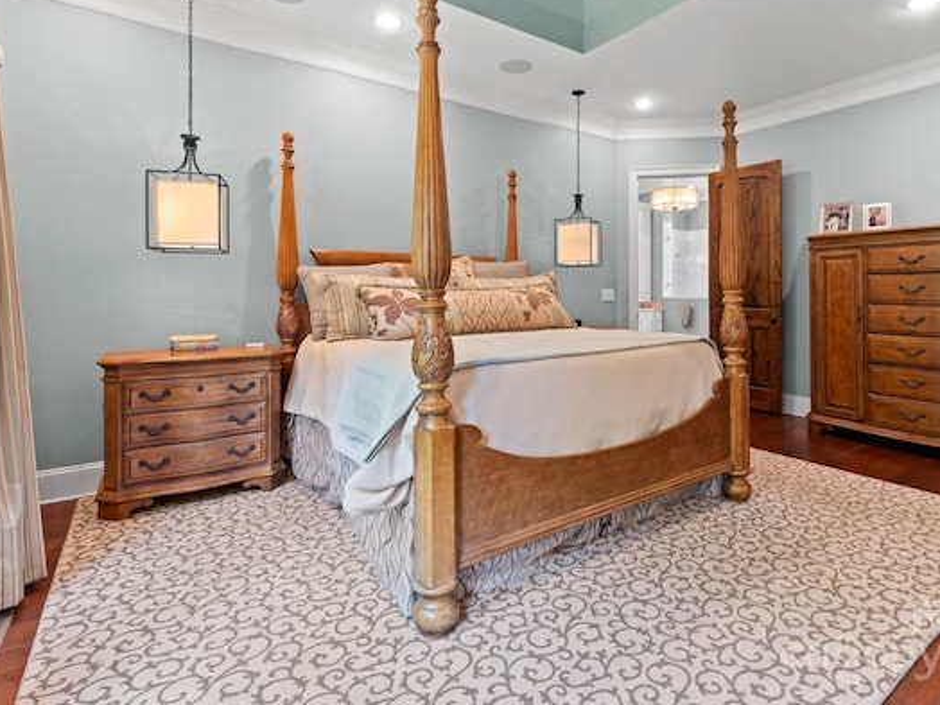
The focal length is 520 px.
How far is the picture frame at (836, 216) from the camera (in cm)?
416.8
